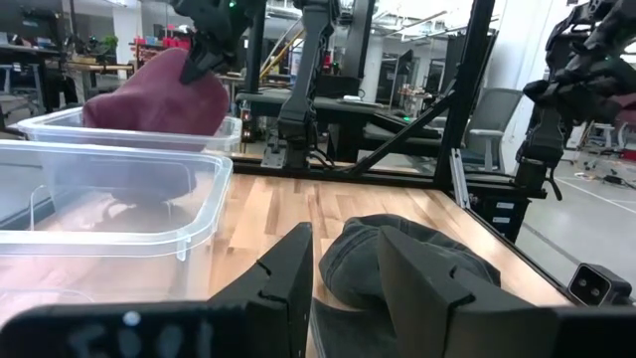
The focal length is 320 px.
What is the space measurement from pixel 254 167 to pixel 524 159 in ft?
2.180

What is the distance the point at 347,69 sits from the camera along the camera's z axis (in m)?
1.149

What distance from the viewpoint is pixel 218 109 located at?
19.97 inches

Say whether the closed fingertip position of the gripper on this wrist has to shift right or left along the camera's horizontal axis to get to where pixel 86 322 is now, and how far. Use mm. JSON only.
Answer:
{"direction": "left", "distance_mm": 36}

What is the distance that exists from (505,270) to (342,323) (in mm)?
283

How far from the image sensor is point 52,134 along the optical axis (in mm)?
403

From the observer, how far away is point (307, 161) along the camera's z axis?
78.3 centimetres

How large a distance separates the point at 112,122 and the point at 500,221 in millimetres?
863

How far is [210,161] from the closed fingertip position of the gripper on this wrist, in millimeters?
295

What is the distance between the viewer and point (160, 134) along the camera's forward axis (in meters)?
0.421

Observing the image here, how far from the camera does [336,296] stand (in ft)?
1.219

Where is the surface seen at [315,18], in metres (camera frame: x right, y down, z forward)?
(-0.012, -0.361, 0.707)

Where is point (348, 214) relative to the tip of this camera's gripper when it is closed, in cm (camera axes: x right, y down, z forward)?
(4.1, 4.1, 49.5)

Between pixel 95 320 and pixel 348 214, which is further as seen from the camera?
pixel 348 214

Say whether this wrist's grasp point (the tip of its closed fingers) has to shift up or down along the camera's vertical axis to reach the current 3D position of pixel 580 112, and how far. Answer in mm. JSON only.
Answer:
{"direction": "up", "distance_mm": 167}

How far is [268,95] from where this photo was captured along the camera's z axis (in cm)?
104.9

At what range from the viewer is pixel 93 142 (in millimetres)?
416

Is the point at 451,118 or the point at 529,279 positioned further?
the point at 451,118

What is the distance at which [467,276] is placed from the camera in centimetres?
7.0

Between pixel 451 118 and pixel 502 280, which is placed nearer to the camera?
pixel 502 280

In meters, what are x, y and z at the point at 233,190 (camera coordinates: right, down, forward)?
(-0.177, 0.017, 0.649)

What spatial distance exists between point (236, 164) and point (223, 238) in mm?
314

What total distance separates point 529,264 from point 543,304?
0.348 ft

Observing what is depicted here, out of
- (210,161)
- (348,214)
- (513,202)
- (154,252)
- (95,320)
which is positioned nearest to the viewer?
(95,320)

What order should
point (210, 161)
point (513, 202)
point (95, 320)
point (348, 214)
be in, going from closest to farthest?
point (95, 320)
point (210, 161)
point (348, 214)
point (513, 202)

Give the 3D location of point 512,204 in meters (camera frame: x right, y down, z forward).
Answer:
(0.487, 0.057, 0.812)

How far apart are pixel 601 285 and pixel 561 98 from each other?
18.83 inches
